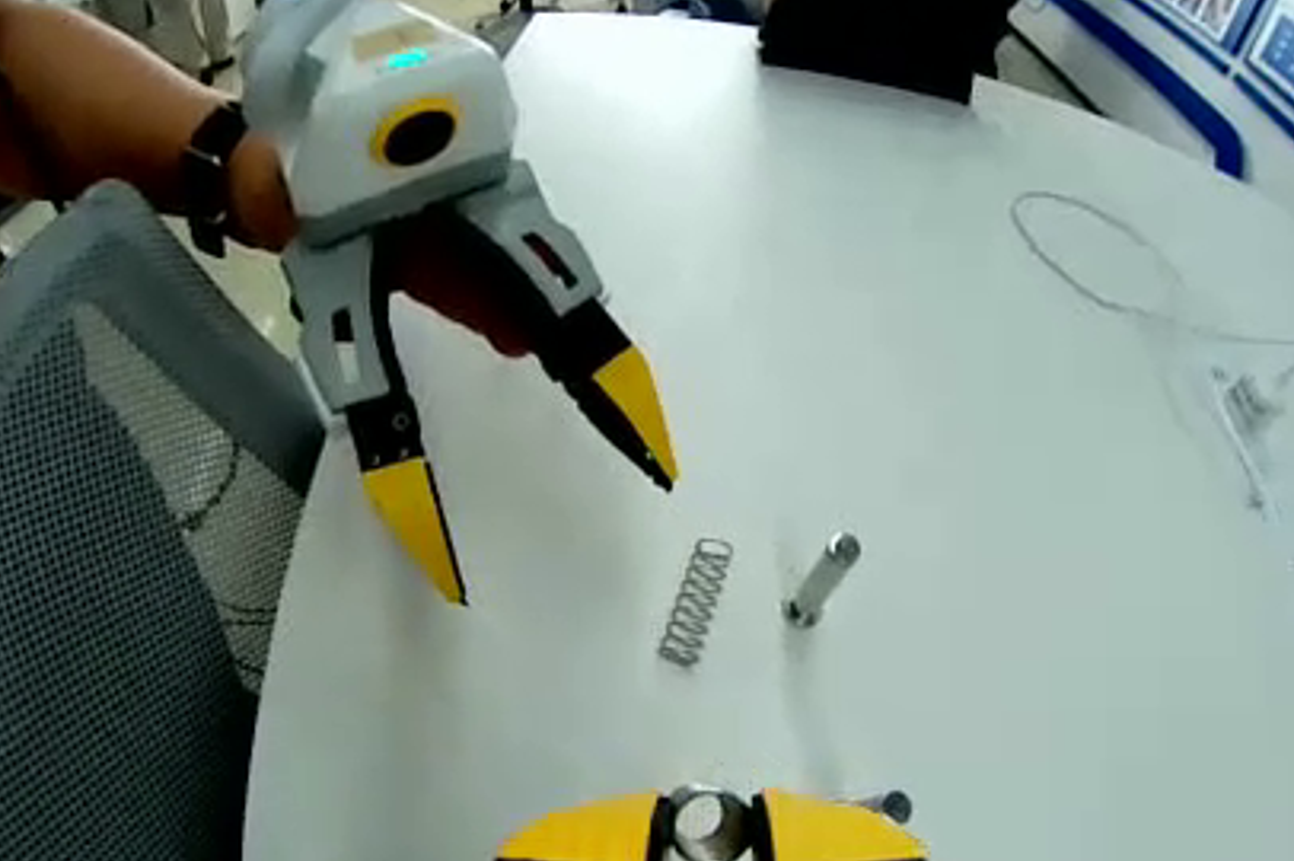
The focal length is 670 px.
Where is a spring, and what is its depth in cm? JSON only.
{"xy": [683, 639], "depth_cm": 25.6}
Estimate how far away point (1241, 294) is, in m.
0.508
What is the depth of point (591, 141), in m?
0.446
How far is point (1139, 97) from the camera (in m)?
2.289
